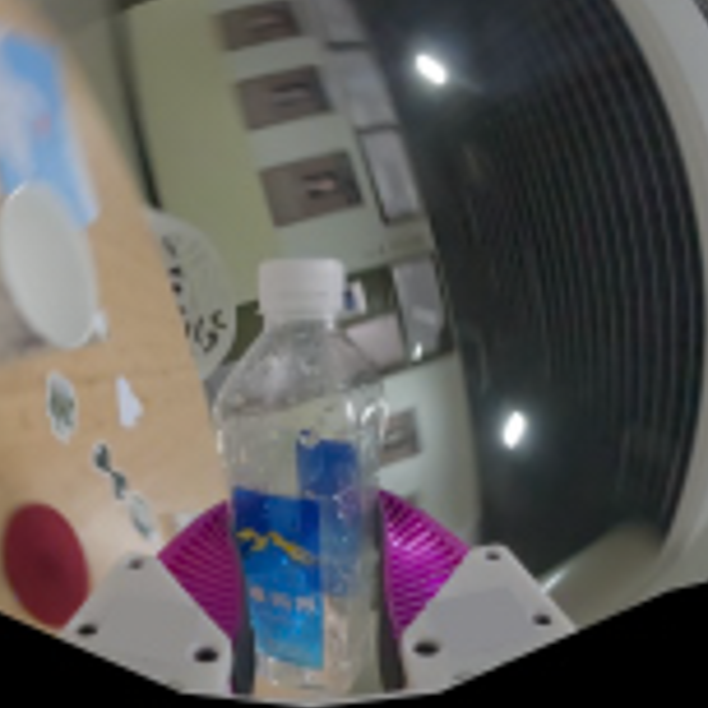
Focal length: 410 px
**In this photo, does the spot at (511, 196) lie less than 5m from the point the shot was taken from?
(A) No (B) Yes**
(B)

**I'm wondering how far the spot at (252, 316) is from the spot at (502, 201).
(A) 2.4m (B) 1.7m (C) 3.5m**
(A)

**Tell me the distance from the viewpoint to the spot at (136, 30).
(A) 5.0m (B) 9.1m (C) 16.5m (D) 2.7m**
(D)

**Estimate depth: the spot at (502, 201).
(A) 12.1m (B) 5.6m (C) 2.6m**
(C)

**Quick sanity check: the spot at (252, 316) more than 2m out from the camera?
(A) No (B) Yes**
(B)

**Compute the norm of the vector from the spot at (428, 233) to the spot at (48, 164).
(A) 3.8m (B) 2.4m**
(A)

